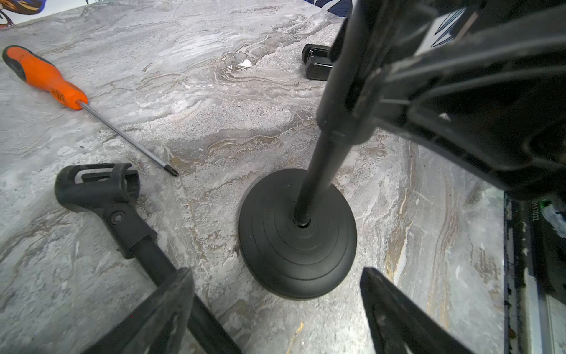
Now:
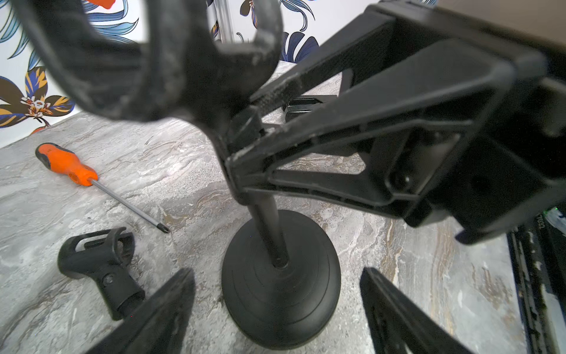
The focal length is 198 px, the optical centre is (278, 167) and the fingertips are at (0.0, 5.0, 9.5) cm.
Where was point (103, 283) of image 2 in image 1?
[112, 220]
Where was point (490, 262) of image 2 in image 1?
[486, 244]
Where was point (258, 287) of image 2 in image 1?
[278, 242]
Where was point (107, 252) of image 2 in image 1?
[114, 188]
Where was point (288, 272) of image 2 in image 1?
[309, 232]
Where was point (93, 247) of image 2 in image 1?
[95, 180]
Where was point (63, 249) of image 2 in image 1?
[60, 179]
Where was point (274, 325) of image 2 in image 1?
[291, 279]
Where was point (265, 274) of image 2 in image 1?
[286, 230]
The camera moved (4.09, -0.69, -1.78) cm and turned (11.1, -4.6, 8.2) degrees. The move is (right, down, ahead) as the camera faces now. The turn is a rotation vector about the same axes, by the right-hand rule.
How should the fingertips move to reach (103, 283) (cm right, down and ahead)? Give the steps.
Match in image 1: (112, 220)
Lens distortion: small
Corrected for the turn = (112, 220) rotated by (-11.1, 4.6, -8.2) degrees = (137, 282)
Shift in x = 137 − 103 = 34 px
Pixels from centre = 137 − 278 = -141 px
Depth = (focal length × move right − pixels from centre × move ahead) / shift = (198 × 4.09 − (-141) × (-1.78)) / 34 = (809.82 − 250.98) / 34 = 558.84 / 34 = 16.4 cm
Right of the camera ≈ -14.5 cm
Down from the camera ≈ 9.0 cm
Offset = (right, down, depth) − fingertips = (-14.5, 9.0, 16.4) − (0.0, 5.0, 9.5) = (-14.5, 4.0, 6.9) cm
Between the fingers? no
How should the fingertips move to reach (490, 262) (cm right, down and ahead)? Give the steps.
Match in image 1: (486, 244)
Lens distortion: small
Corrected for the turn = (486, 244) rotated by (-11.1, 4.6, -8.2) degrees = (559, 264)
Shift in x = 559 − 490 = 69 px
Pixels from centre = 559 − 278 = 281 px
Depth = (focal length × move right − pixels from centre × move ahead) / shift = (198 × 4.09 − 281 × (-1.78)) / 69 = (809.82 − (-500.18)) / 69 = 1310 / 69 = 19.0 cm
Right of the camera ≈ 20.3 cm
Down from the camera ≈ 8.6 cm
Offset = (right, down, depth) − fingertips = (20.3, 8.6, 19.0) − (0.0, 5.0, 9.5) = (20.3, 3.6, 9.5) cm
Between the fingers? no
